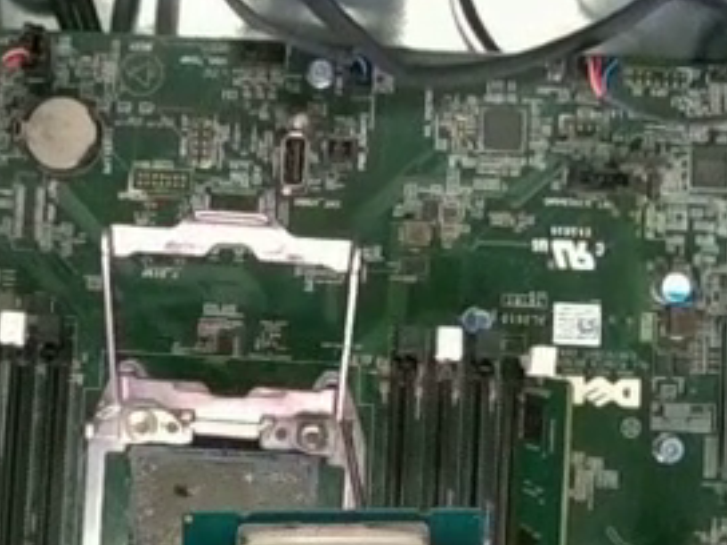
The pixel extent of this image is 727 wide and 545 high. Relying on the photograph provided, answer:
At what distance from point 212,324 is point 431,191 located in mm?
71

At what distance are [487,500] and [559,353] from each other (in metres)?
0.045

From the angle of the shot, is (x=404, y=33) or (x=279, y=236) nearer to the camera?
(x=279, y=236)

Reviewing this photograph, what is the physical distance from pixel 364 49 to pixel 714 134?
4.14 inches

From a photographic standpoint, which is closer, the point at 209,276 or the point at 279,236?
the point at 279,236

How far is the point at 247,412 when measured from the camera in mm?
283

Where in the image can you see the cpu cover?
(231,241)

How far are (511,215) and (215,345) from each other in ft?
0.294

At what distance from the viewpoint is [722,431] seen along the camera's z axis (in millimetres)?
300

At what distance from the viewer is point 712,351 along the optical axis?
300mm

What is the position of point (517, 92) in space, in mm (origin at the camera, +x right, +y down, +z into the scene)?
(43, -51, 300)

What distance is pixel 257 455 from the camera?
28.7 cm

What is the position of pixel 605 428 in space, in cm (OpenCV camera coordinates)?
(6.6, 4.3, 29.8)

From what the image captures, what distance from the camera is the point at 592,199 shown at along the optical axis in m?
0.300

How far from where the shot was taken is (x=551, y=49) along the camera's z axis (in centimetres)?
29.2

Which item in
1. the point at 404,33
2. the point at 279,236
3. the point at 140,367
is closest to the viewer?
the point at 279,236

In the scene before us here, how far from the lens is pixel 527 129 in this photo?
30.0cm

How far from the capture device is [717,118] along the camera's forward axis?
29.8 cm
